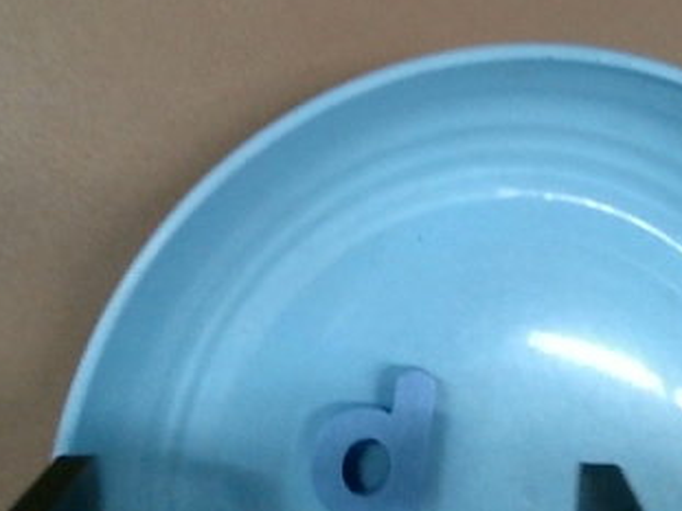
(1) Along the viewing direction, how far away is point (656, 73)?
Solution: 6.8 inches
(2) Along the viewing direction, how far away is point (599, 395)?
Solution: 7.7 inches
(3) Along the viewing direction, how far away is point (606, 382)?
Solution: 7.7 inches
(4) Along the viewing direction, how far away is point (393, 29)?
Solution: 7.9 inches
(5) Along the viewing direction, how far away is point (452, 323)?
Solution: 7.7 inches
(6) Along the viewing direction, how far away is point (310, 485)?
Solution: 7.5 inches
